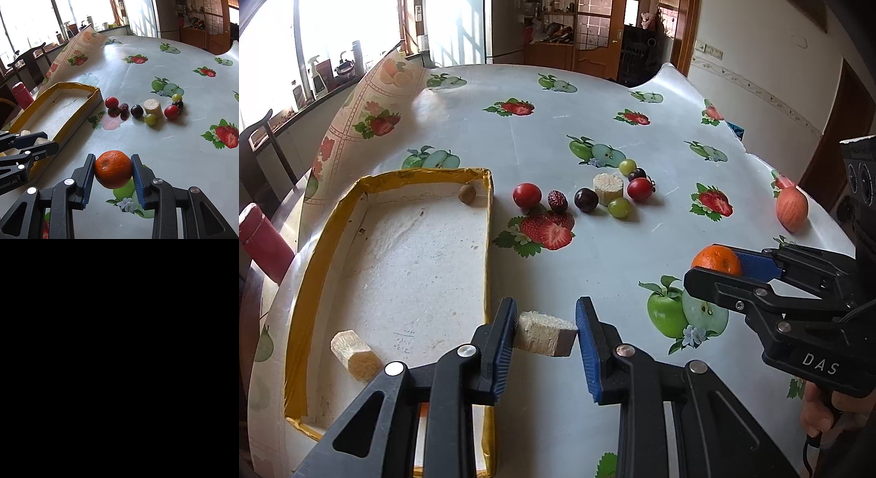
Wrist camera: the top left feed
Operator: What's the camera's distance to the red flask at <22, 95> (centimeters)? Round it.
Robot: About 43 cm.
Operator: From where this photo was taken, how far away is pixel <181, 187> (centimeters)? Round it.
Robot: About 15 cm.
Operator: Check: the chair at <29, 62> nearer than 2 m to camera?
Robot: Yep.
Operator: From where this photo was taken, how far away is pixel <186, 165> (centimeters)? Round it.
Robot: About 17 cm.
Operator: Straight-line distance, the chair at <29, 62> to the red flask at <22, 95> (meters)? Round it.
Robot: About 0.87 m.
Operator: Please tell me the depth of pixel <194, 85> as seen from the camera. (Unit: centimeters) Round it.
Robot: About 31 cm.
